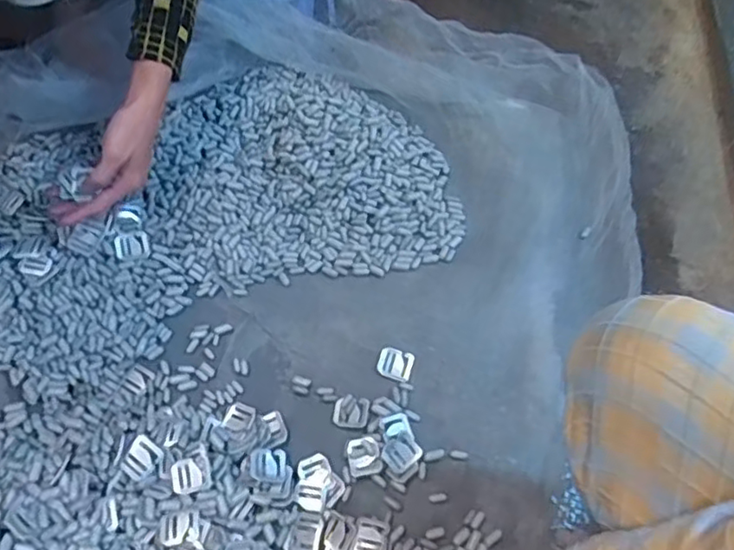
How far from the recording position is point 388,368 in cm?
64.6

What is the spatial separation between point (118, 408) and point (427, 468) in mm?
311

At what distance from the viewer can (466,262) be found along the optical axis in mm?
709

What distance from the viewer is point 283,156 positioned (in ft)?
2.42

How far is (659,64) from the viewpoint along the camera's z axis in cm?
113.2

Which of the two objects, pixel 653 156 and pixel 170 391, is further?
pixel 653 156

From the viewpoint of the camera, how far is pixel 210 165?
0.73 metres

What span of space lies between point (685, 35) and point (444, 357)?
891 millimetres

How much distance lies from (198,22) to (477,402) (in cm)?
58.7

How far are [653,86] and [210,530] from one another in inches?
39.68

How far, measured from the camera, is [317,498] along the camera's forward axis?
1.895 ft

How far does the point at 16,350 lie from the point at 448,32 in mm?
666

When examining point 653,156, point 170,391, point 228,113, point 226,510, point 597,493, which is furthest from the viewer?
point 653,156

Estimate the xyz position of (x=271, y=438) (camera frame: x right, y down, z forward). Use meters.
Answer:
(-0.094, 0.160, 0.602)

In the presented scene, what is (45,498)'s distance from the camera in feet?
1.75

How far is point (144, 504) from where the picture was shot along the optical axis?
1.838ft

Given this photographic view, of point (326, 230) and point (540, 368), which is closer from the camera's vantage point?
point (540, 368)

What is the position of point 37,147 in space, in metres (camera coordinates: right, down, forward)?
(-0.410, -0.159, 0.759)

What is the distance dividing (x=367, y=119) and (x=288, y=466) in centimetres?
42.8

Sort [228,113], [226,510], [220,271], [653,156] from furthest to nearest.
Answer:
[653,156], [228,113], [220,271], [226,510]

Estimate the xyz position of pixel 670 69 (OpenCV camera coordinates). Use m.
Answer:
(0.544, -0.369, 1.122)

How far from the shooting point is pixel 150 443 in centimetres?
57.2

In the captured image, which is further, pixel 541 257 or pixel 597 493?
pixel 541 257
